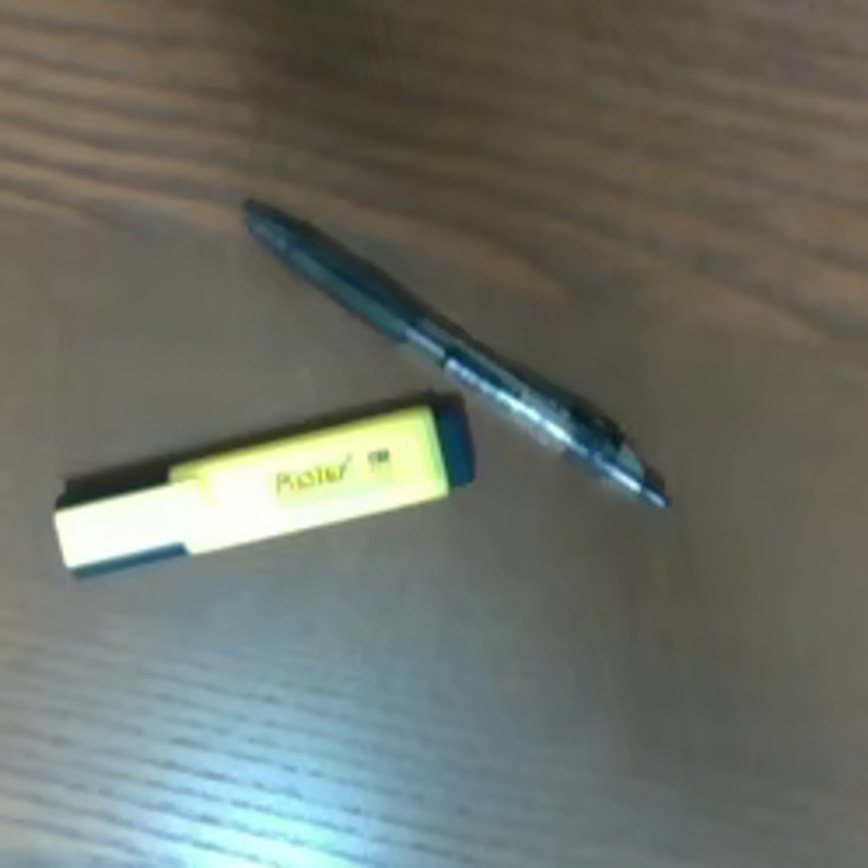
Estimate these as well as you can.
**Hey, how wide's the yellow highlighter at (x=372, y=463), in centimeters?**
2.5

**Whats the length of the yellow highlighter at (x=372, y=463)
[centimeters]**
11.5

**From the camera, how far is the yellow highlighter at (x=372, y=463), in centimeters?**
31.5

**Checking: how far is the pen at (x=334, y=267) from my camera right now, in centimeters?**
31.8

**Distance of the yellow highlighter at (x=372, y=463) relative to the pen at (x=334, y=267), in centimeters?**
5.6

